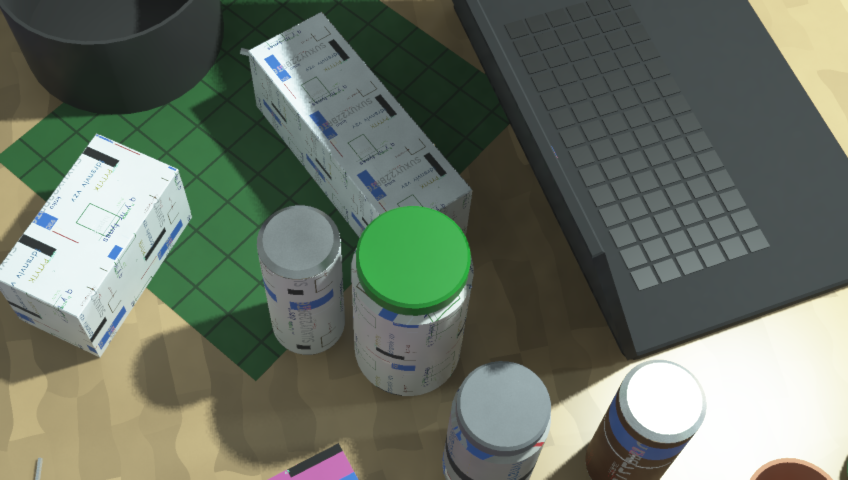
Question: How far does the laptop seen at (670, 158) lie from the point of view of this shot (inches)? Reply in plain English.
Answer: Somewhere near 35.9 inches.

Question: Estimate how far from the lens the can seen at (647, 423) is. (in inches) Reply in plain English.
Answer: Looks like 26.8 inches.

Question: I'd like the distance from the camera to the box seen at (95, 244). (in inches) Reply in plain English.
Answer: The box seen at (95, 244) sits about 31.1 inches away.

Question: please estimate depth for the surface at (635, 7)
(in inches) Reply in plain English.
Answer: Its depth is about 38.7 inches.

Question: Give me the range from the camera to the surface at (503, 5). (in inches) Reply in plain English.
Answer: Its depth is about 38.5 inches.

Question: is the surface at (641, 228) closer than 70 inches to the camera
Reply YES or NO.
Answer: YES

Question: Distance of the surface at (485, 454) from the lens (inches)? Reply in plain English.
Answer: Approximately 27.2 inches.

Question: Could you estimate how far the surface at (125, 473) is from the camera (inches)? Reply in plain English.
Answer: Depth: 31.1 inches.

